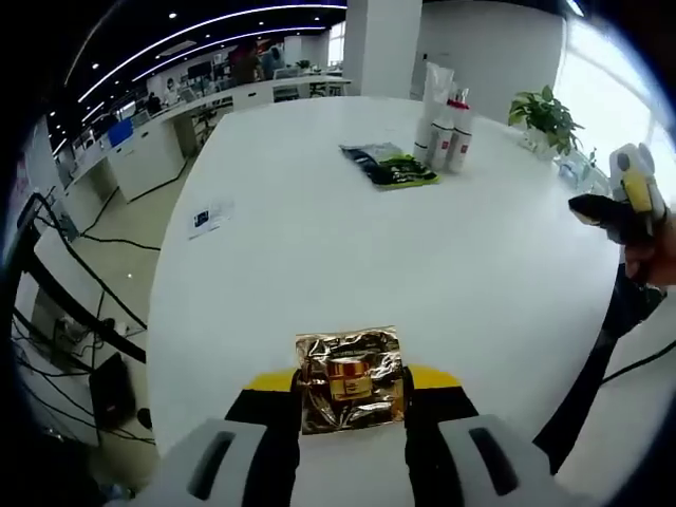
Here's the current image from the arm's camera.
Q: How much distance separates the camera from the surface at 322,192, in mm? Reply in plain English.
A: The z-distance from the camera to the surface at 322,192 is 276 millimeters.
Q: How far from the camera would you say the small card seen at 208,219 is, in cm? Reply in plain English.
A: The small card seen at 208,219 is at a depth of 24.2 centimeters.
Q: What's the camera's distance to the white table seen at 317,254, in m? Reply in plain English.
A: The distance from the camera to the white table seen at 317,254 is 0.213 meters.
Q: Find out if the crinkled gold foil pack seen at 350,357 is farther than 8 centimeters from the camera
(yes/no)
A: yes
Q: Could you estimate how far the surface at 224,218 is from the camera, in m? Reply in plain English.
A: The distance from the camera to the surface at 224,218 is 0.244 meters.
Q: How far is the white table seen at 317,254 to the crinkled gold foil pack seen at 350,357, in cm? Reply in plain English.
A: As the crow flies, the white table seen at 317,254 to the crinkled gold foil pack seen at 350,357 is 12.1 centimeters.
